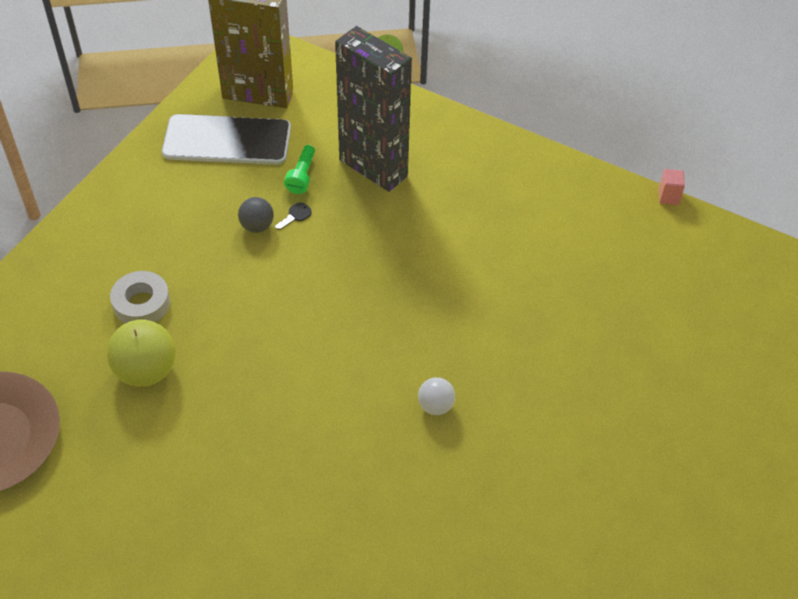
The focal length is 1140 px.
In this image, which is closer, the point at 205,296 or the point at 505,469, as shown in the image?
the point at 505,469

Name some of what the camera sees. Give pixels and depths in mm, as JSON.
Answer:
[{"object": "ball", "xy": [436, 396], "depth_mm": 1198}, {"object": "box", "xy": [373, 107], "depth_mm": 1327}]

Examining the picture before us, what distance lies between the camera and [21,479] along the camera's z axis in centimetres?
115.5

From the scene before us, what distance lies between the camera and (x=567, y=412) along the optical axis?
1231 mm

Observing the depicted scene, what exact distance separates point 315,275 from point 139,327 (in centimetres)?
22.6

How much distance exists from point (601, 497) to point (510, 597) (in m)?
0.147

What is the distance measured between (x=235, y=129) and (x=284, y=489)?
52.0cm

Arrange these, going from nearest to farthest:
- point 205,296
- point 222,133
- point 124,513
point 124,513, point 205,296, point 222,133

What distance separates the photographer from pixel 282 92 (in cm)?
148.4

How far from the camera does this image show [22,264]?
1.342m

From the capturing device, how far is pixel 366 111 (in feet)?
4.401

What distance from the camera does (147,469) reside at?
1181mm

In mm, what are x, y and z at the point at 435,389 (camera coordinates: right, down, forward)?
(38, 95, 1200)

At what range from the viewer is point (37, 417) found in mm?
1206

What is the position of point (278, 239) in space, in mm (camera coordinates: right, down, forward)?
(-145, -73, 1371)

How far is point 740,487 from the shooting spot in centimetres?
118.1

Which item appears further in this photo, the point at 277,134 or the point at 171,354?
the point at 277,134

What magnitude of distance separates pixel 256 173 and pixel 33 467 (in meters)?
0.470
